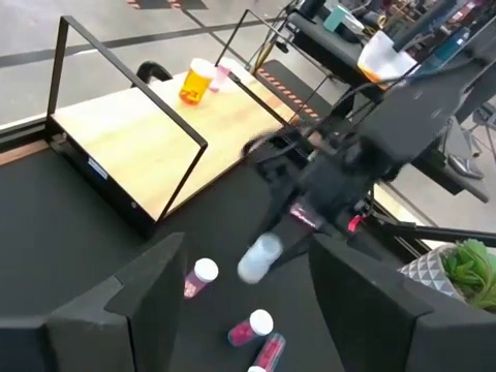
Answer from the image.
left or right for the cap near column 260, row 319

right

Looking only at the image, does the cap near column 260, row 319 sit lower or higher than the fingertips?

lower

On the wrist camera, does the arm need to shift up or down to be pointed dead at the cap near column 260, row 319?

down

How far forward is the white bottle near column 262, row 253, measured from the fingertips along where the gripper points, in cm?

22.8 cm

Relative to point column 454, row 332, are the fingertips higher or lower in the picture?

higher

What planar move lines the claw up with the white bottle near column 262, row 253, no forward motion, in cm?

right: 3.8 cm, then down: 13.8 cm

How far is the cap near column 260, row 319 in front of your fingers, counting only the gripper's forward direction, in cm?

19.7 cm

